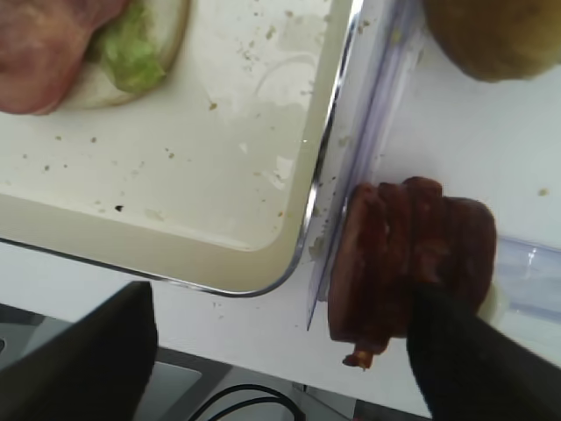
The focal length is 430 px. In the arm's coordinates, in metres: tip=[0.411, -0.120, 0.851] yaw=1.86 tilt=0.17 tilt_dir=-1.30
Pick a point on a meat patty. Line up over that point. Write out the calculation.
Meat patty: at (46, 34)
Spot straight below the gripper: (306, 223)
Offset right in the picture ~ -0.097 m
Offset up in the picture ~ 0.072 m
Picture right, in the arm's axes = (cos(yaw), sin(yaw)) = (cos(1.86), sin(1.86)) = (-0.285, 0.958)
Picture up, in the arm's axes = (-sin(yaw), cos(yaw)) = (-0.958, -0.285)
Move = offset right * picture right + offset up * picture up = -0.097 * (-0.285, 0.958) + 0.072 * (-0.958, -0.285) = (-0.041, -0.113) m
Target = tip + move = (0.411, -0.120) + (-0.041, -0.113) = (0.370, -0.233) m
Distance to move = sqrt((-0.041)**2 + (-0.113)**2) = 0.120 m
Lined up before moving (within 0.02 m)? 0.120 >= 0.02, so no
